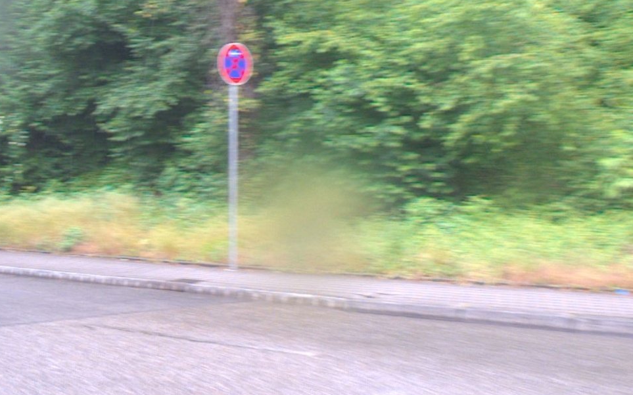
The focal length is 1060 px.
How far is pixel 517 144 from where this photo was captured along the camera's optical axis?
1620cm

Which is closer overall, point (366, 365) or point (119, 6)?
point (366, 365)

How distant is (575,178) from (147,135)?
1027 cm

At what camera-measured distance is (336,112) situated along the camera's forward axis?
706 inches

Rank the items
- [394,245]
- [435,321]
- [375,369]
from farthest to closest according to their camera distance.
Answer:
[394,245]
[435,321]
[375,369]

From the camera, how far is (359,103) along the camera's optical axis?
1752cm

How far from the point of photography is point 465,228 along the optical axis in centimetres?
1510

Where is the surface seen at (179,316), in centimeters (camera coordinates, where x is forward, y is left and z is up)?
(1170, 151, -125)

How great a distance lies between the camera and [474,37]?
637 inches

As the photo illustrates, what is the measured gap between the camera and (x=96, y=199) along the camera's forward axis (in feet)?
72.3

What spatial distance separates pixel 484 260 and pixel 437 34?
471cm

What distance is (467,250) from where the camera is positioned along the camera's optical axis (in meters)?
14.4

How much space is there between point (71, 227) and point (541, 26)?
8915 mm

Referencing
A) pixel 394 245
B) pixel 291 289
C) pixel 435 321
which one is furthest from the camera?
pixel 394 245

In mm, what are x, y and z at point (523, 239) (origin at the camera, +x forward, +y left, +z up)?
(14660, -2853, -555)

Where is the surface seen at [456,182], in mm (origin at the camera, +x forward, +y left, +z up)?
(17623, -2325, 242)

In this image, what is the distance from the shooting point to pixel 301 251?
15.3 meters

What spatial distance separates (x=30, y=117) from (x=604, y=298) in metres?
17.1

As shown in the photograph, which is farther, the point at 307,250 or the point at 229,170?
the point at 229,170

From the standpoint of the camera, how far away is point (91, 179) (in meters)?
26.1

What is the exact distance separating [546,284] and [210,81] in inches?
455

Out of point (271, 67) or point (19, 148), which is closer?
point (271, 67)

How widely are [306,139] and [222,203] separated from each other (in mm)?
2451
